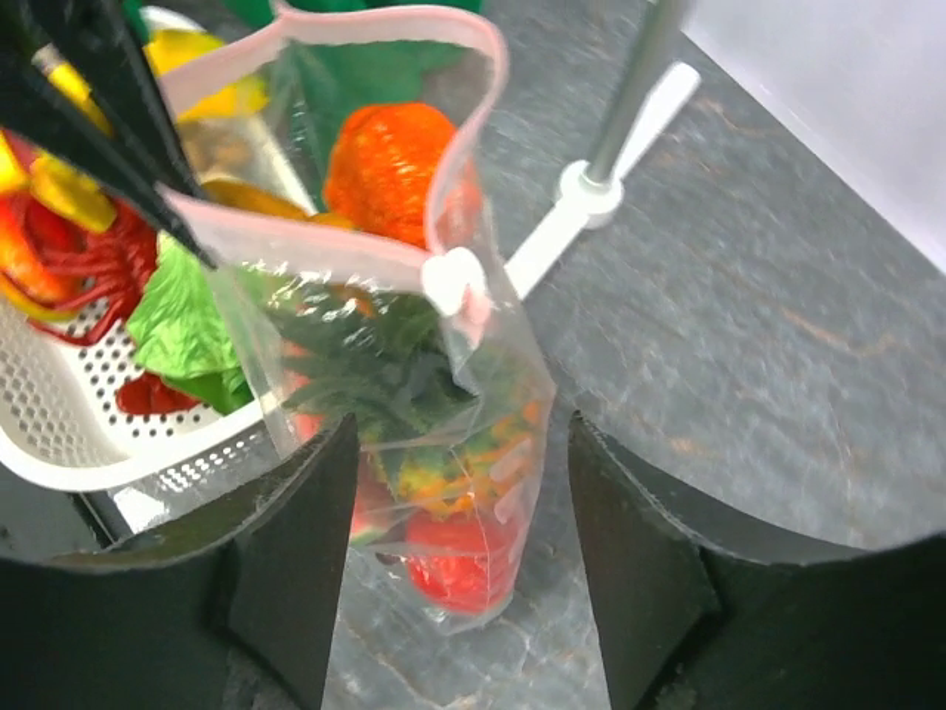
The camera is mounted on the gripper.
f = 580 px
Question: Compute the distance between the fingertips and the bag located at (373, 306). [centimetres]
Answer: 5.2 centimeters

